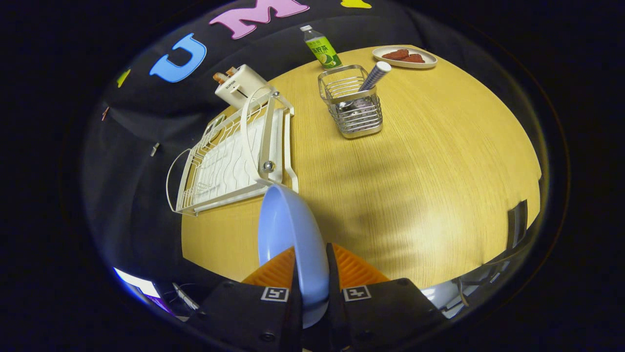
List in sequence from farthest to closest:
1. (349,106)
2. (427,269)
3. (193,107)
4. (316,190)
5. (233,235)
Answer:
1. (193,107)
2. (233,235)
3. (316,190)
4. (349,106)
5. (427,269)

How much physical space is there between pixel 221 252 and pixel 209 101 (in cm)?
80.0

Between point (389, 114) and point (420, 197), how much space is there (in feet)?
0.567

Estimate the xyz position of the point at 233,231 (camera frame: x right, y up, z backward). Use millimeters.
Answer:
(-180, -123, -298)

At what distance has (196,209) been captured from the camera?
38.3cm

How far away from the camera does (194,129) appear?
0.718m

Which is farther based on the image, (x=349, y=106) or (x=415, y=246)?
(x=349, y=106)

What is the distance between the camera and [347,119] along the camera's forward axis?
0.213 m

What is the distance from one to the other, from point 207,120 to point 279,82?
1.766 ft

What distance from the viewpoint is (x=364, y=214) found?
203mm

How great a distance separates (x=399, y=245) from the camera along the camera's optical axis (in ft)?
0.541

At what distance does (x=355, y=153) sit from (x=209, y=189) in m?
0.412

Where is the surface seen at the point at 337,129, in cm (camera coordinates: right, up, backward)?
(3.8, 11.1, -27.8)

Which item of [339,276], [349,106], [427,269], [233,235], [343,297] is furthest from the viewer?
[233,235]

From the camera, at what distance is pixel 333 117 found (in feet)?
0.697

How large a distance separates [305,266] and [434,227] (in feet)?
0.546

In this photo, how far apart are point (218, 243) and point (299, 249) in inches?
13.36

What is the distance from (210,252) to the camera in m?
0.318

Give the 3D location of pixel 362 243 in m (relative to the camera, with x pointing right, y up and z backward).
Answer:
(0.060, -0.091, -0.189)

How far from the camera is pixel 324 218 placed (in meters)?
0.229

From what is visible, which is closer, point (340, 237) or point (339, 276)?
point (339, 276)

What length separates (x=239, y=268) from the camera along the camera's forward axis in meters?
0.259

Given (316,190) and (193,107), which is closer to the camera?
(316,190)
